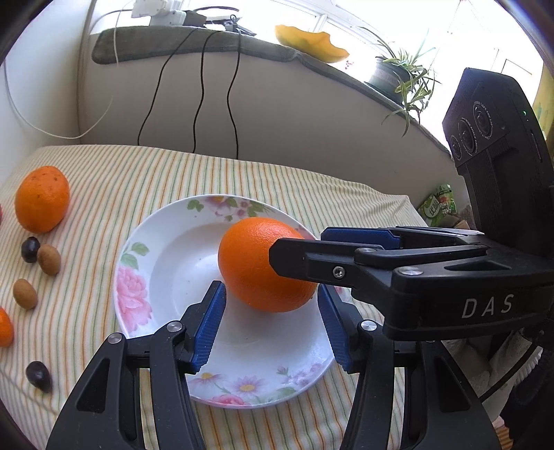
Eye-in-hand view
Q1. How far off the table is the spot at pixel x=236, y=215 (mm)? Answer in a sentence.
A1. The spot at pixel x=236, y=215 is 22mm above the table.

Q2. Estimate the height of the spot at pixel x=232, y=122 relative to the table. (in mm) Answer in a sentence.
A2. Relative to the table, the height of the spot at pixel x=232, y=122 is 0mm.

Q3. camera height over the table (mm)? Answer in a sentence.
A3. The camera is 165mm above the table.

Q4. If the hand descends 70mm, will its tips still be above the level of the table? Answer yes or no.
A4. No

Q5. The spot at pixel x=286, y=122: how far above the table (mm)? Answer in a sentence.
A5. Relative to the table, the height of the spot at pixel x=286, y=122 is 30mm.

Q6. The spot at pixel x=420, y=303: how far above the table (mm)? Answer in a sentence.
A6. The spot at pixel x=420, y=303 is 135mm above the table.

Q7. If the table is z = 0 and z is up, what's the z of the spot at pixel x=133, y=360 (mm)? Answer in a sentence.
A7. The spot at pixel x=133, y=360 is 74mm above the table.

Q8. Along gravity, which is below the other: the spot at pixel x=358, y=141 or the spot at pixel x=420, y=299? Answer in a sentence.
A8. The one that's lower is the spot at pixel x=358, y=141.

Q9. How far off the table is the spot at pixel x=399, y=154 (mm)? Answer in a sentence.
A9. Measured up from the table, the spot at pixel x=399, y=154 is at 60mm.

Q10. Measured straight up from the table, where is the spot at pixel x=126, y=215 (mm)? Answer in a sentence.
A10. The spot at pixel x=126, y=215 is 0mm above the table.

